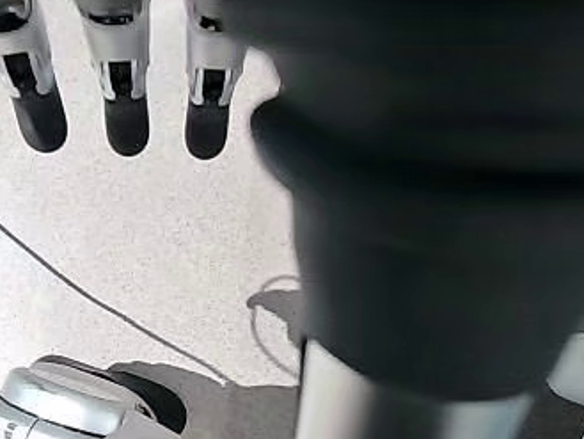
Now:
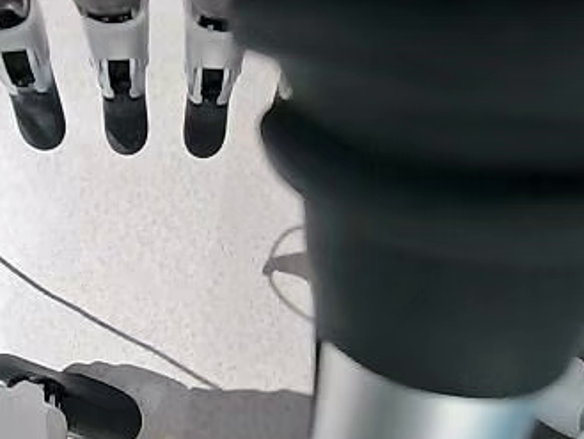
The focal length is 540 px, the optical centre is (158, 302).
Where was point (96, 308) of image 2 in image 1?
[137, 307]
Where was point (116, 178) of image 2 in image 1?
[150, 184]
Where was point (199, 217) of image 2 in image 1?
[229, 218]
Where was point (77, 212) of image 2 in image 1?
[115, 217]
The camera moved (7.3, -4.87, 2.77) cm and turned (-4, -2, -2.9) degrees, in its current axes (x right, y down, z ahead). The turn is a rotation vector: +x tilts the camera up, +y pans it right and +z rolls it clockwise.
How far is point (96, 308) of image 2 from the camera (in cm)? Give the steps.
Same point in image 1: (137, 307)
Lens distortion: small
Corrected for the turn = (137, 307) rotated by (4, 2, 2.9) degrees = (157, 269)
Shift in x = 157 − 96 = 61 px
Pixels from centre = 157 − 158 = -1 px
Depth = (focal length × move right − pixels from centre × move ahead) ÷ shift = (540 × 7.3 − (-1) × 2.77) ÷ 61 = (3942 − (-2.77)) ÷ 61 = 3944.77 ÷ 61 = 64.7 cm
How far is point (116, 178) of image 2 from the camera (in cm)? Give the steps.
Same point in image 1: (150, 184)
Lens distortion: small
Corrected for the turn = (150, 184) rotated by (4, 2, 2.9) degrees = (176, 144)
Shift in x = 176 − 116 = 60 px
Pixels from centre = 176 − 158 = 18 px
Depth = (focal length × move right − pixels from centre × move ahead) ÷ shift = (540 × 7.3 − 18 × 2.77) ÷ 60 = (3942 − 49.86) ÷ 60 = 3892.14 ÷ 60 = 64.9 cm
